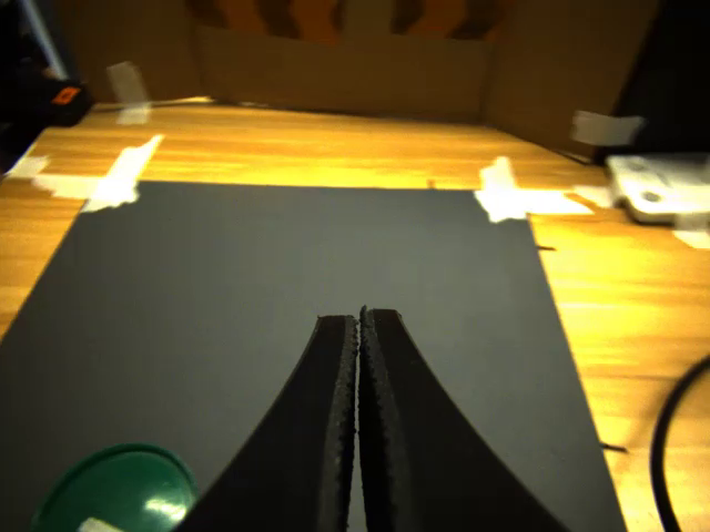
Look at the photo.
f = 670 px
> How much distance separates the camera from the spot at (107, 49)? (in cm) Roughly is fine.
51 cm from the camera.
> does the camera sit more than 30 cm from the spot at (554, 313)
yes
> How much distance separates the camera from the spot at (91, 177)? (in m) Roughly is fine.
About 0.48 m.
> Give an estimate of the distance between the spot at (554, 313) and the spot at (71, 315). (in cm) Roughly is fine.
Just about 29 cm.
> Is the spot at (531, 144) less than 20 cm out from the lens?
no
